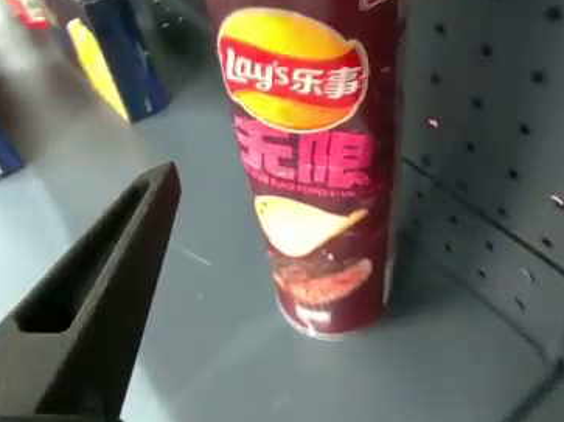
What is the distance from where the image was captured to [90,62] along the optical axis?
43.4 centimetres

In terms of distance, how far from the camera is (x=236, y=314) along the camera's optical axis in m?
0.326

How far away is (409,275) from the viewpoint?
321 mm

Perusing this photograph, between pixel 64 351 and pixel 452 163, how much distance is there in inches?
8.62

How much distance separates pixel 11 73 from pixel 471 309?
1.519ft

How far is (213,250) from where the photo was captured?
361 millimetres

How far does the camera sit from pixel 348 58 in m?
0.162

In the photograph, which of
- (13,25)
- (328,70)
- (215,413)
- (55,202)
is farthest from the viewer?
(13,25)

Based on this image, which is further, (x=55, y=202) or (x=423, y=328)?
(x=55, y=202)

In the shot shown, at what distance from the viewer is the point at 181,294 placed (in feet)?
1.120

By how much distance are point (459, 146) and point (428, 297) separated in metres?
0.108

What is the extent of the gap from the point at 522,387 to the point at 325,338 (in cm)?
11.3

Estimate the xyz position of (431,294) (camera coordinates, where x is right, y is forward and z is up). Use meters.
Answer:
(0.093, 0.312, -0.052)

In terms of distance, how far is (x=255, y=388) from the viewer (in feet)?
0.962

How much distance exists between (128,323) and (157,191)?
2.8cm

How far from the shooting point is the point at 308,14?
5.91 inches

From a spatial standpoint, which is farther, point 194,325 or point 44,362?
point 194,325

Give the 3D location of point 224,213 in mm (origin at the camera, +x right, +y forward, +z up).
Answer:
(-40, 379, -1)

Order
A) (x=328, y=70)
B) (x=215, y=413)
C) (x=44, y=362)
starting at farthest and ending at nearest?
(x=215, y=413) > (x=328, y=70) > (x=44, y=362)

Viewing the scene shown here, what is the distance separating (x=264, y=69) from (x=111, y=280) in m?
0.100

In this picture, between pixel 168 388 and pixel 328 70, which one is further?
pixel 168 388

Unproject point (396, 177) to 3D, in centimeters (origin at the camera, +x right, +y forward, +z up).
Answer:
(5.2, 22.5, 1.5)

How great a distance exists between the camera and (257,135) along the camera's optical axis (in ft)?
0.632
